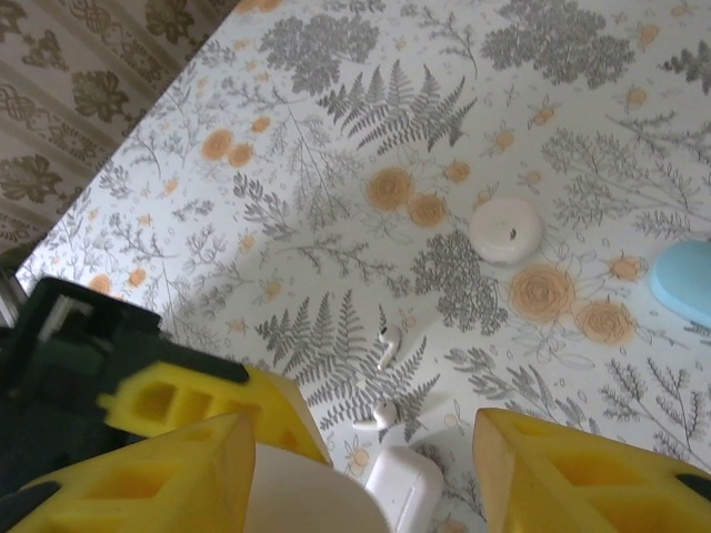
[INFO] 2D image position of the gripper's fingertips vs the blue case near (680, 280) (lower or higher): lower
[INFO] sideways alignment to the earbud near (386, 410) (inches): right: 0.7
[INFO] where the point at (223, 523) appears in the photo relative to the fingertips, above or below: below
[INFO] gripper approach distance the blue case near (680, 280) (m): 0.144
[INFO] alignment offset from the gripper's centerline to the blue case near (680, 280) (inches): right: 7.1, down: 1.5
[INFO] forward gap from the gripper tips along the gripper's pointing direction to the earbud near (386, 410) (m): 0.155
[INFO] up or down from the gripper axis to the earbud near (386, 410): down
